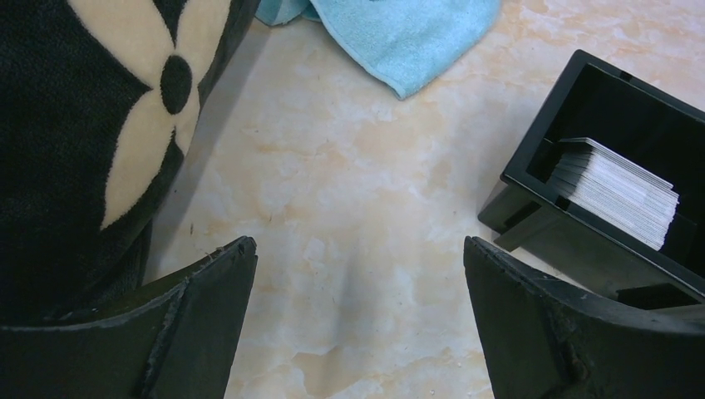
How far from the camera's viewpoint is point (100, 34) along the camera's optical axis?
159mm

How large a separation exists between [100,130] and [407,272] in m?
0.196

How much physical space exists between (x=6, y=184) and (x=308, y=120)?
198 mm

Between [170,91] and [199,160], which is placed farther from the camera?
[199,160]

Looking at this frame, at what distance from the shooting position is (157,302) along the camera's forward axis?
0.080 m

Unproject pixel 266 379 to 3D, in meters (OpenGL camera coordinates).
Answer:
(-0.057, -0.111, -0.221)

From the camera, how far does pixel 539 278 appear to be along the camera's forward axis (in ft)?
0.340

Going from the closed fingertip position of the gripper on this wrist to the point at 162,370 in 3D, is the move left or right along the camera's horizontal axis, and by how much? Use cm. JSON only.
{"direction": "left", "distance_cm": 4.4}

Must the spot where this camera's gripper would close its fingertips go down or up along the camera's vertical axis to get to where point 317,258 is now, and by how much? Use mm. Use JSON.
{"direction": "down", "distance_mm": 22}

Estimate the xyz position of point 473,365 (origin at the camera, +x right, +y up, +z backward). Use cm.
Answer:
(7.4, -10.7, -23.0)

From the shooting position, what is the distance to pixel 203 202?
26.6cm

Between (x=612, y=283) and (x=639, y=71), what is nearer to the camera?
(x=612, y=283)

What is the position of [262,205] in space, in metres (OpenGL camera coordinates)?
(-0.071, -0.005, -0.267)

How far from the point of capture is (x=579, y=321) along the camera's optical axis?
71 millimetres

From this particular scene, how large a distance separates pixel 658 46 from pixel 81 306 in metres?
0.517

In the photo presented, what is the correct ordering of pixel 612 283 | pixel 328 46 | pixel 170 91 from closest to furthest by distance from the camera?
pixel 170 91 < pixel 612 283 < pixel 328 46

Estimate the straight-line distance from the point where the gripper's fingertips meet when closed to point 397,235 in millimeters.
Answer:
117

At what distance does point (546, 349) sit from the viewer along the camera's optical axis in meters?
0.082

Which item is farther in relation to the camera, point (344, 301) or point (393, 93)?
point (393, 93)

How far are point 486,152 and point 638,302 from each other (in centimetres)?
14.5

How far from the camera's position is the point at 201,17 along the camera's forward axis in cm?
21.8

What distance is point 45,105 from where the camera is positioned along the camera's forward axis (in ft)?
0.468

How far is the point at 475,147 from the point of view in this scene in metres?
0.297

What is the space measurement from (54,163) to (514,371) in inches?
7.45

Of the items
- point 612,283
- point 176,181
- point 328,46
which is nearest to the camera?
point 612,283

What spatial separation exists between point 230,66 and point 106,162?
177 mm

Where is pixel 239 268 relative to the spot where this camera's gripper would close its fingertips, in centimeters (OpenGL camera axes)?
(-4.2, -0.5, 2.1)
